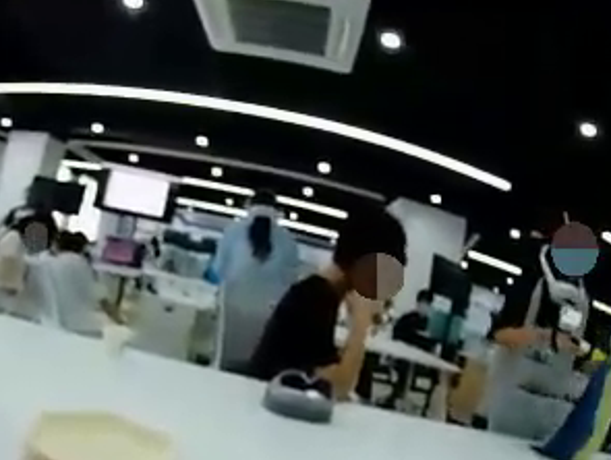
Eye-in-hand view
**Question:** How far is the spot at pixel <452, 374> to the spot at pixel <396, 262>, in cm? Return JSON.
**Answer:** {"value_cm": 236.0}

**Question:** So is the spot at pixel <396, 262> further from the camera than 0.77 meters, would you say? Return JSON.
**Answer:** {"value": true}

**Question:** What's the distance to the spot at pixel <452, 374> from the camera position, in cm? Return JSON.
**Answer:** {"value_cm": 327.9}

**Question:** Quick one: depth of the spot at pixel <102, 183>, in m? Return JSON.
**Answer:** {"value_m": 2.914}

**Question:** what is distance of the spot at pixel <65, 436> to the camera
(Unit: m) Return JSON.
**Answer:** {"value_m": 0.507}

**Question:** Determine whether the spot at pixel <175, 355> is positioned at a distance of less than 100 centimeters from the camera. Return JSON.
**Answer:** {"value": false}

